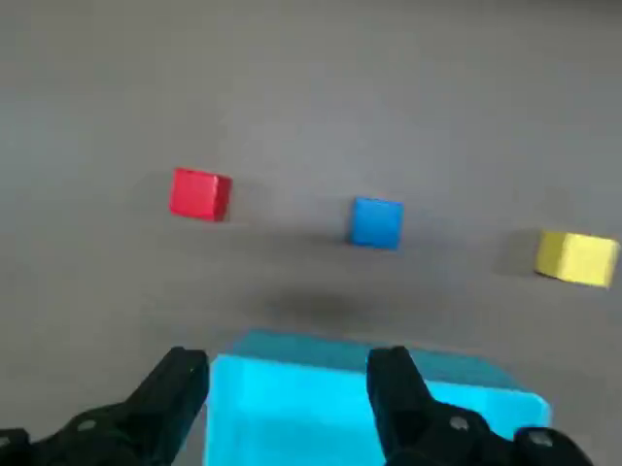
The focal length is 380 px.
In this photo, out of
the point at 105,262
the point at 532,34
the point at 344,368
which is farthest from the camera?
the point at 105,262

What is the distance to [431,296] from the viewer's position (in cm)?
44.3

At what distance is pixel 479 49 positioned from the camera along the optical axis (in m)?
0.412

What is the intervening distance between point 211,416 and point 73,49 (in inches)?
17.22

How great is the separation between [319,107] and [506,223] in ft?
0.831

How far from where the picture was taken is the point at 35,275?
0.463 metres

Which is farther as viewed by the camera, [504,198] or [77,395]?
[77,395]

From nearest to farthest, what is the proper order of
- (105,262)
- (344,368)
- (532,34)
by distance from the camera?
(344,368) → (532,34) → (105,262)

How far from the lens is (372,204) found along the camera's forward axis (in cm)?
39.0

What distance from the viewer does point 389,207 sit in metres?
0.389

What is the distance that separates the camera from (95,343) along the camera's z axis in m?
0.468

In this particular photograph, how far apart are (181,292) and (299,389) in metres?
0.188

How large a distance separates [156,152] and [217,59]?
0.128m

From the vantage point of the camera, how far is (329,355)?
1.305ft

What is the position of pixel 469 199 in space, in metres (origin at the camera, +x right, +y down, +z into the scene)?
(0.179, -0.043, 0.430)

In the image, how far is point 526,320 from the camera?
0.441m

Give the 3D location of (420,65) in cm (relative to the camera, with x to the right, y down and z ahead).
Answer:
(11.8, -19.1, 41.6)

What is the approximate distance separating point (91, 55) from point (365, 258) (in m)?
0.396

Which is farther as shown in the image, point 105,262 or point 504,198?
point 105,262

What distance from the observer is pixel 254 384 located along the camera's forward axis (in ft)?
1.521

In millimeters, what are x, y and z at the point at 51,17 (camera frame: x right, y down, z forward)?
(-301, -252, 429)

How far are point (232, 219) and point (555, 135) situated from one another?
37.9 cm
